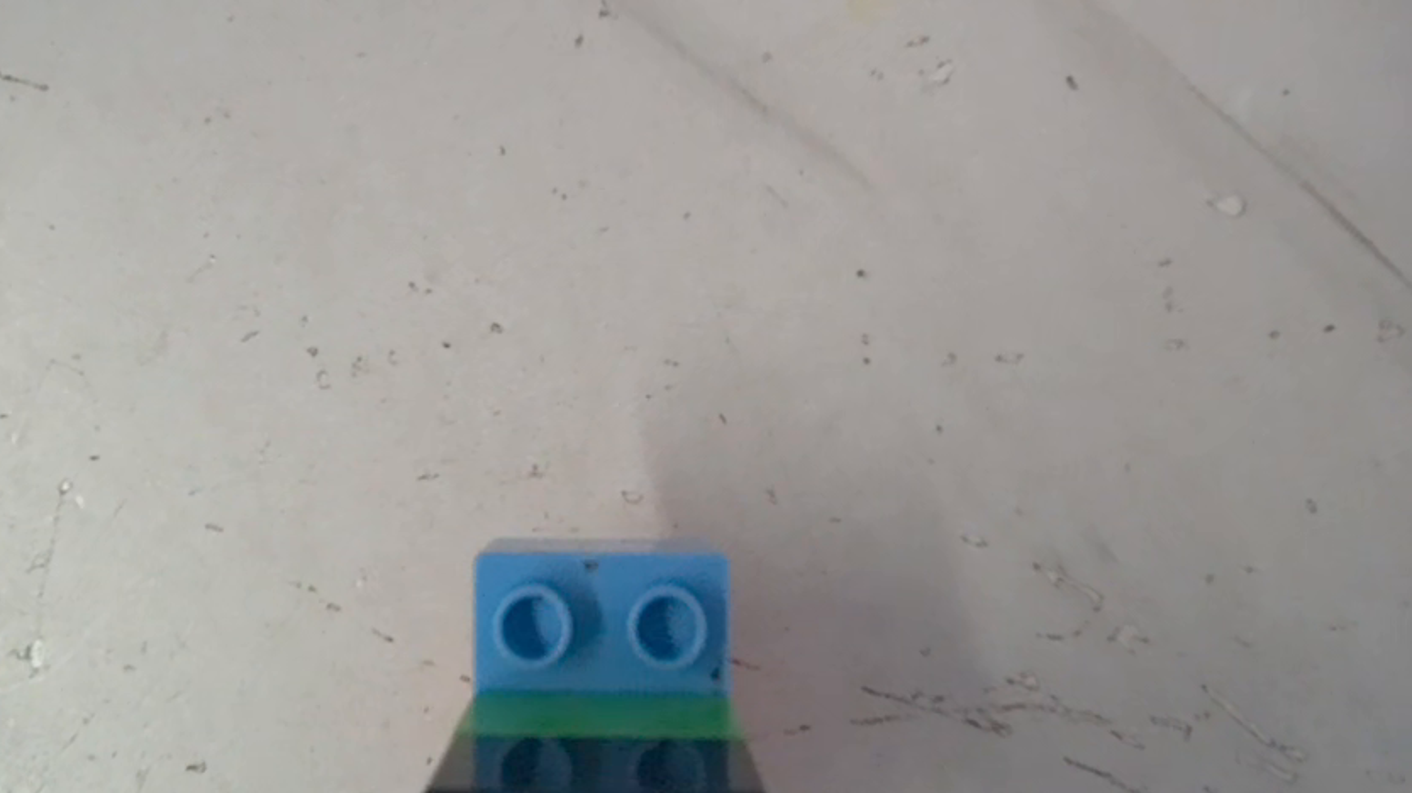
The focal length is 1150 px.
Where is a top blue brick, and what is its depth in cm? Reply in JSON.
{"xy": [592, 615], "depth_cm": 13.1}
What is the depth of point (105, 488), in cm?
20.1
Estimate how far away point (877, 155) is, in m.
0.20
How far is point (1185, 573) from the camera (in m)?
0.20
